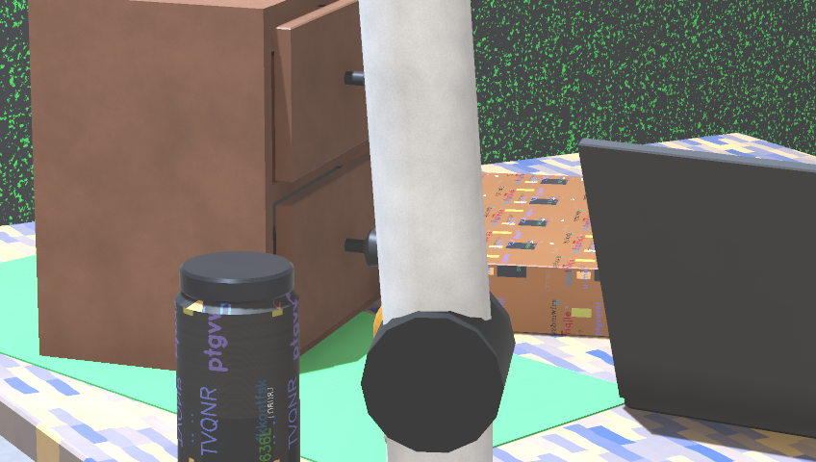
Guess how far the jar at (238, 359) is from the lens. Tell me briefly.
Maybe 1.56m.
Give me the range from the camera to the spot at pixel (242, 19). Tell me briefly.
It's roughly 1.77m from the lens.
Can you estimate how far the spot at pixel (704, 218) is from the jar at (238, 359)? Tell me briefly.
The distance is about 0.31m.
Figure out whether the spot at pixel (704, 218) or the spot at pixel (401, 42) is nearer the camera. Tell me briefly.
The spot at pixel (401, 42) is in front.
